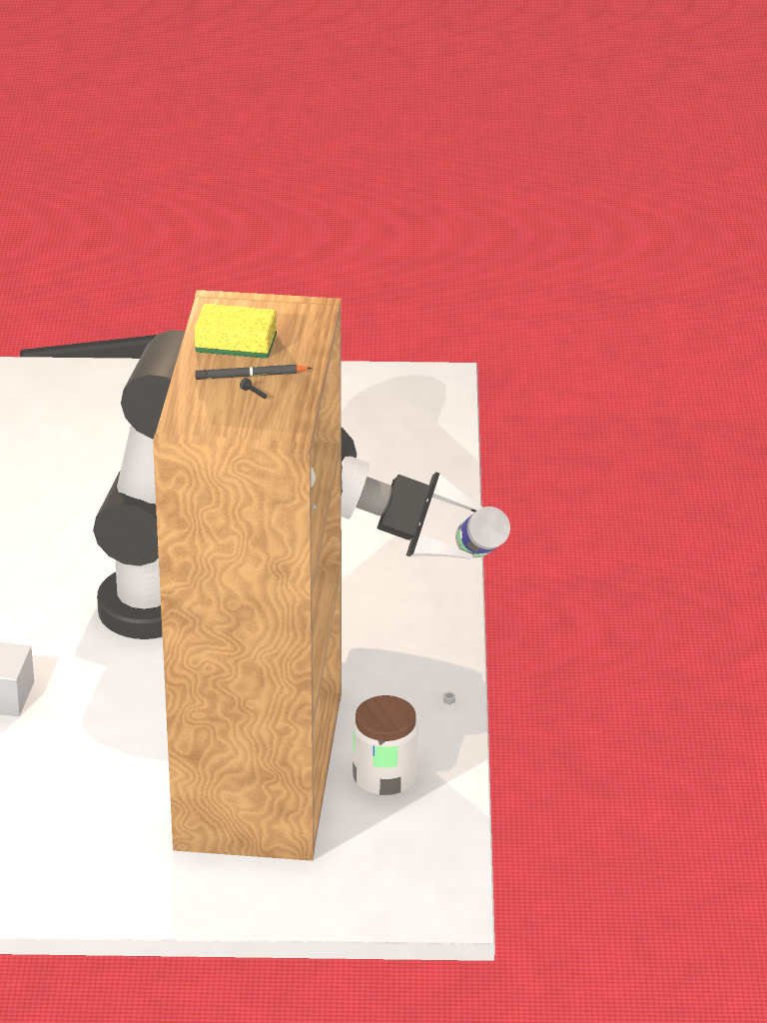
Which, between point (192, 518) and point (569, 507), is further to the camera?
point (569, 507)

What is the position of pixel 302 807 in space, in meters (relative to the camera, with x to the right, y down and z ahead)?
(-0.102, 0.369, 3.505)

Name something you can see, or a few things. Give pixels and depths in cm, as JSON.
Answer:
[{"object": "bottle", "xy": [482, 531], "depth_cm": 369.9}, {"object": "pen", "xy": [249, 372], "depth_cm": 330.2}]

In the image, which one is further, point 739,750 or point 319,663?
point 739,750

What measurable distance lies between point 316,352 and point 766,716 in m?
2.13

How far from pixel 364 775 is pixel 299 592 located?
42.4 centimetres

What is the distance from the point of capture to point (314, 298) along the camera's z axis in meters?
3.45

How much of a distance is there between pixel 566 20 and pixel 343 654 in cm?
404.2

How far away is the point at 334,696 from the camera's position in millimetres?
3795

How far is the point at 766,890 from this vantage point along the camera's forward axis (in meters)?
4.86

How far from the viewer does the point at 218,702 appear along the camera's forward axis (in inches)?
134.57

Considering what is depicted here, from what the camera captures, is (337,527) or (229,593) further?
(337,527)

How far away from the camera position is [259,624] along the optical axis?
3.34m

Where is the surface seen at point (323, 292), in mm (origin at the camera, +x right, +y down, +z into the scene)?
(-139, -503, 6450)

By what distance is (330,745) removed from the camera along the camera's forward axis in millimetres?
3713

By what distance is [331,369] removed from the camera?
11.468 feet

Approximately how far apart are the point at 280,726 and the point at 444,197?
3.54 m

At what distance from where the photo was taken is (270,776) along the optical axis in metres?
3.48
